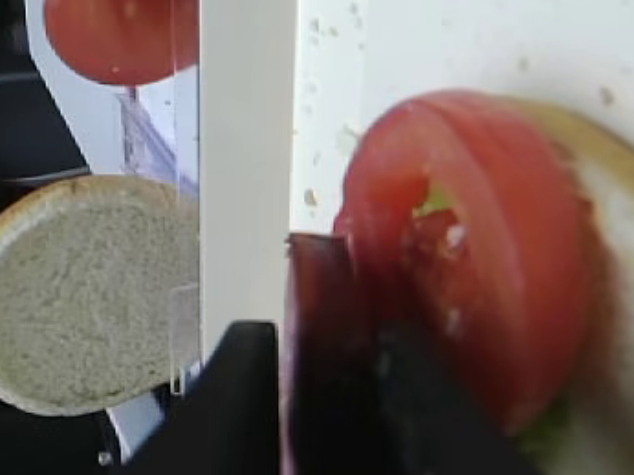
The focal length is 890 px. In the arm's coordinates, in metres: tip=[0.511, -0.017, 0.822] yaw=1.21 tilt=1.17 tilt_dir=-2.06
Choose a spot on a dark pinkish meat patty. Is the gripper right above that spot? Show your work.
Dark pinkish meat patty: pixel (328, 466)
Where the gripper would land: (613, 328)
Offset right in the picture ≈ 0.012 m (measured in the arm's xy plane; from this camera angle, the point appears left of the landing spot)
Offset up in the picture ≈ -0.002 m
Picture right, in the arm's axes = (cos(yaw), sin(yaw)) = (cos(1.21), sin(1.21)) = (0.353, 0.936)
Picture up, in the arm's axes = (-sin(yaw), cos(yaw)) = (-0.936, 0.353)
Move = offset right * picture right + offset up * picture up = 0.012 * (0.353, 0.936) + (-0.002) * (-0.936, 0.353) = (0.006, 0.011) m
Goal = tip + move = (0.511, -0.017) + (0.006, 0.011) = (0.517, -0.006) m
Distance to move = sqrt(0.006^2 + 0.011^2) = 0.013 m
Lined up (within 0.02 m)? 0.013 < 0.02, so yes
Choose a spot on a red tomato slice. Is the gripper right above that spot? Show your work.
Red tomato slice: pixel (490, 246)
Where the gripper would land: (613, 328)
Offset right in the picture ≈ 0.004 m
Offset up in the picture ≈ 0.019 m
Picture right, in the arm's axes = (cos(yaw), sin(yaw)) = (cos(1.21), sin(1.21)) = (0.353, 0.936)
Picture up, in the arm's axes = (-sin(yaw), cos(yaw)) = (-0.936, 0.353)
Move = offset right * picture right + offset up * picture up = 0.004 * (0.353, 0.936) + 0.019 * (-0.936, 0.353) = (-0.016, 0.010) m
Goal = tip + move = (0.511, -0.017) + (-0.016, 0.010) = (0.495, -0.007) m
Distance to move = sqrt((-0.016)^2 + 0.010^2) = 0.019 m
Lined up (within 0.02 m)? 0.019 < 0.02, so yes
